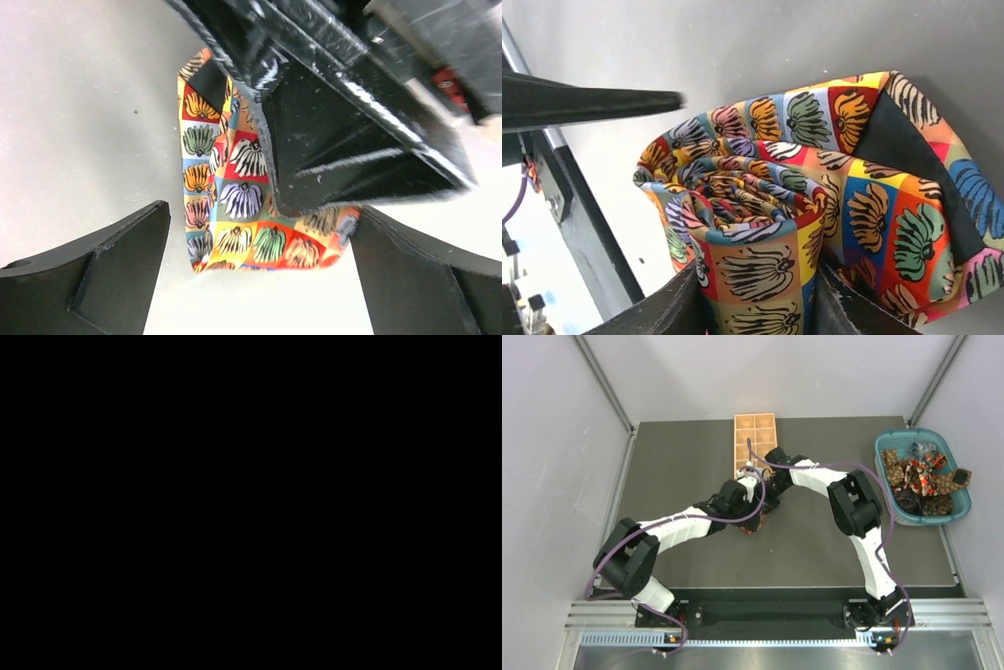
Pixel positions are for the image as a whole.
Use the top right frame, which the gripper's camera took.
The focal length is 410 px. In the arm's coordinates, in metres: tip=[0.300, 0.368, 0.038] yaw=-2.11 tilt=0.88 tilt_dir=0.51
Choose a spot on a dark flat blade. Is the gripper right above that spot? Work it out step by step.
Dark flat blade: at (540, 100)
Going straight down, the gripper lands at: (801, 240)
Error right in the image: about -0.031 m
Error up in the image: about 0.061 m
Image right, in the arm's axes = (cos(yaw), sin(yaw)) = (cos(-2.11), sin(-2.11)) = (-0.513, -0.858)
Image up, in the arm's axes = (-sin(yaw), cos(yaw)) = (0.858, -0.513)
Move = error right * image right + error up * image up = -0.031 * (-0.513, -0.858) + 0.061 * (0.858, -0.513) = (0.068, -0.005) m
Target = tip + move = (0.300, 0.368) + (0.068, -0.005) = (0.368, 0.363) m
Distance to move = sqrt(0.068^2 + (-0.005)^2) = 0.068 m
Lined up (within 0.02 m)? 0.068 >= 0.02, so no
